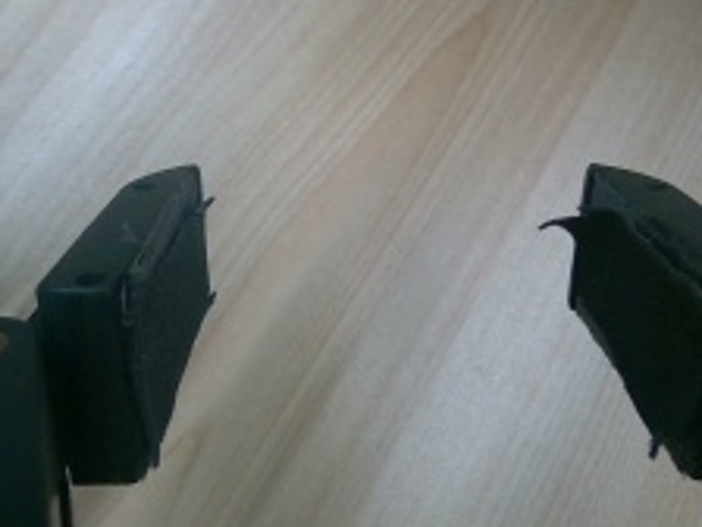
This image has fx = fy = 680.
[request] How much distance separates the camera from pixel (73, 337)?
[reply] 7.6 centimeters.
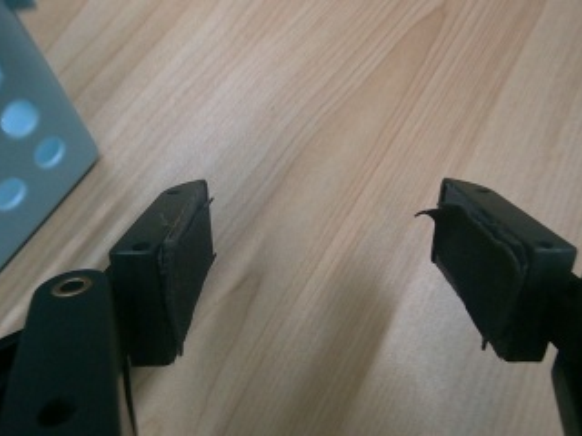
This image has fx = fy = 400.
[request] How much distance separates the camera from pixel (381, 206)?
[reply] 13.3 centimeters.
